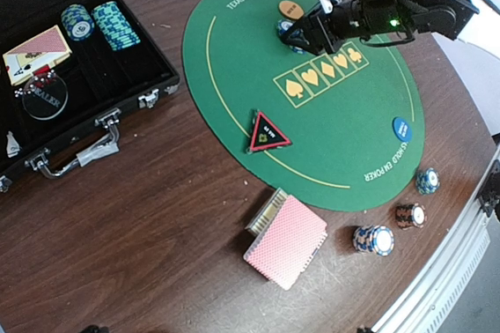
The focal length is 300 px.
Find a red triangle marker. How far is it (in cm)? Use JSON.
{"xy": [268, 133], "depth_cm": 38.8}
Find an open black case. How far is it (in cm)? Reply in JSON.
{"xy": [51, 107], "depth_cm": 31.2}
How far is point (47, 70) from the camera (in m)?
0.31
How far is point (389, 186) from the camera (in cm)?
43.9
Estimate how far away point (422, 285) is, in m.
0.42
